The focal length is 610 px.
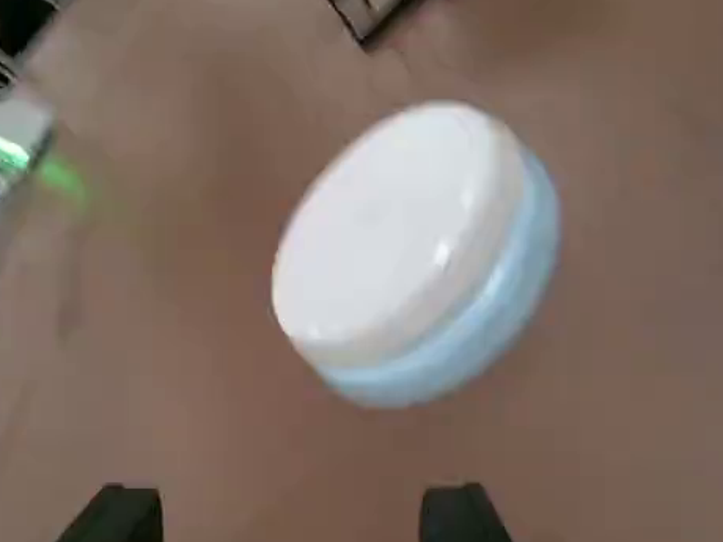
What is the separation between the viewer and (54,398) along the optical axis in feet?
1.972

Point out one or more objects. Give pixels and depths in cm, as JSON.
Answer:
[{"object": "blue plate", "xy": [503, 318], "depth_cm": 29.1}]

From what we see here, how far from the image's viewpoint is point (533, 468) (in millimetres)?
261

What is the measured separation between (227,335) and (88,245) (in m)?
0.365

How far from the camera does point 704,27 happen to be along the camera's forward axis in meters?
0.310

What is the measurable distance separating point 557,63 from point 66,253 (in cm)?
64.2

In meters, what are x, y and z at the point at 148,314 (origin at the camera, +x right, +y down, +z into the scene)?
(-0.196, 0.041, 0.548)

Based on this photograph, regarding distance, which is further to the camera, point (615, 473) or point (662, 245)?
point (662, 245)

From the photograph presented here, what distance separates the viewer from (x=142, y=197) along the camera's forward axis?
0.680 metres

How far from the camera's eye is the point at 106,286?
636mm

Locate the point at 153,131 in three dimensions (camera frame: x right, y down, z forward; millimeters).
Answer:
(-258, -172, 749)

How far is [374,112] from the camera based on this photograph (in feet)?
1.508

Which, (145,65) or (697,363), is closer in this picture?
(697,363)

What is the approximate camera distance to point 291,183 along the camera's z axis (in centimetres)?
48.9

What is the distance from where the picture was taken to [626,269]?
0.277 meters

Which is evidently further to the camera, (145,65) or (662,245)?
(145,65)

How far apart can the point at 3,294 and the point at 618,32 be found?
2.829ft

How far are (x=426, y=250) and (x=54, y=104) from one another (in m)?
1.127
